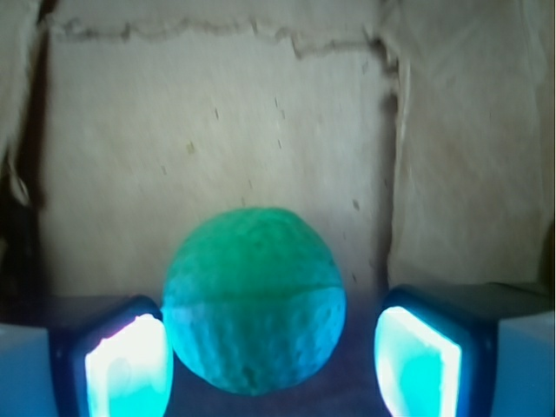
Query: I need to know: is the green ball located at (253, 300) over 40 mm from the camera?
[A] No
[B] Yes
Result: [B] Yes
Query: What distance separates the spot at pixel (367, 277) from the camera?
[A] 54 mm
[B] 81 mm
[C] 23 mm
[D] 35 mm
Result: [B] 81 mm
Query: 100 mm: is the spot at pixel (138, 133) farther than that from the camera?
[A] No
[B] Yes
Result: [A] No
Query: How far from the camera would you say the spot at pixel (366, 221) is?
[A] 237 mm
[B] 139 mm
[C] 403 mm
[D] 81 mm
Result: [D] 81 mm
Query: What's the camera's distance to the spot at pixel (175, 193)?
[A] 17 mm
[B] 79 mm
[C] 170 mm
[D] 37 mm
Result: [B] 79 mm
